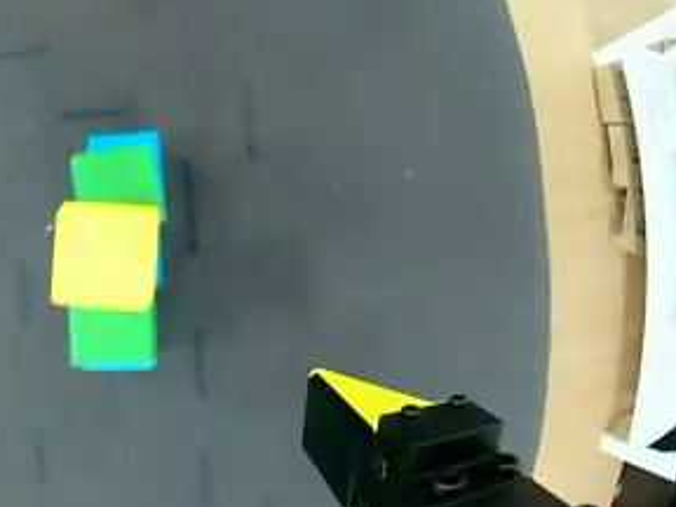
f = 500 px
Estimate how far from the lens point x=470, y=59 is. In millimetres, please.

That's 279 mm.

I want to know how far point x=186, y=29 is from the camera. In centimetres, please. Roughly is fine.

23 cm or so.

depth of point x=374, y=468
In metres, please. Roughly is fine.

0.08 m, roughly.

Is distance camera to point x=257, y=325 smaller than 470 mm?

Yes.

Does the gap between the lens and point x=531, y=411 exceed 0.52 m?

No.

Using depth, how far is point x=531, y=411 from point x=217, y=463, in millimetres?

About 199 mm.

